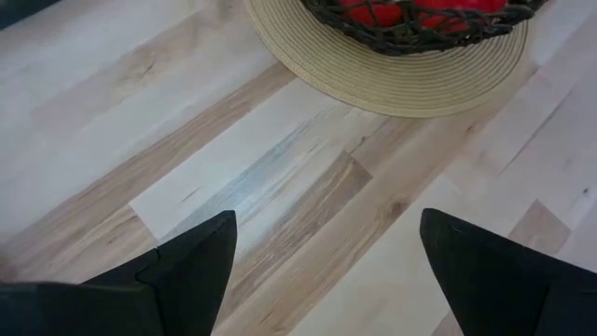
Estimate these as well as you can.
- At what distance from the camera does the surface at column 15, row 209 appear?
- Approximately 25.6 centimeters.
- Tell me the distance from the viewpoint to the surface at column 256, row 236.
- Approximately 27.2 centimeters.
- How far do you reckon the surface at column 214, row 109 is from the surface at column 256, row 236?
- Approximately 13.3 centimeters.
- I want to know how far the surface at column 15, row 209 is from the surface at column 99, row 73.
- Approximately 14.5 centimeters.
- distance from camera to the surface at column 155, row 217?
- Approximately 26.7 centimeters.
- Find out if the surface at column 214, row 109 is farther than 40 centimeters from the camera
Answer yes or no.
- No.
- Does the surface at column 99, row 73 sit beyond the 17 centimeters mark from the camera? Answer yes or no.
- Yes.
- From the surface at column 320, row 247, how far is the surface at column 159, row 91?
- Approximately 22.1 centimeters.
